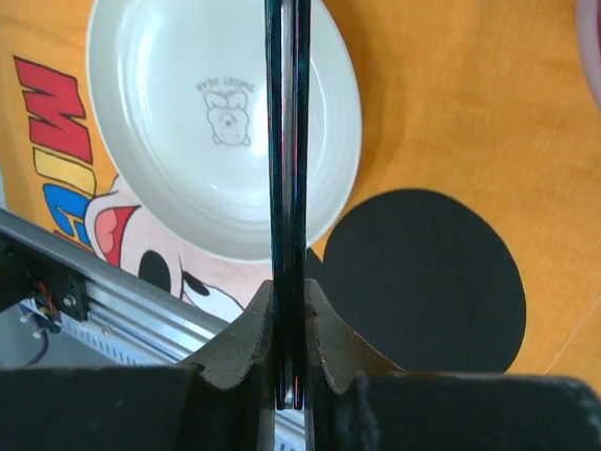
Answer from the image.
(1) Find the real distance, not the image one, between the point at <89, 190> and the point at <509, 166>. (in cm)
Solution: 34.4
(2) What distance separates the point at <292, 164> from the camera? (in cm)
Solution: 8.3
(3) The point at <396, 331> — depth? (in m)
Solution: 0.286
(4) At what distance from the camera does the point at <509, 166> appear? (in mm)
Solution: 207
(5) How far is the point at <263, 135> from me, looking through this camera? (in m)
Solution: 0.263
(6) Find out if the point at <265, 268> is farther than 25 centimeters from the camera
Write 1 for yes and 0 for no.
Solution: 1
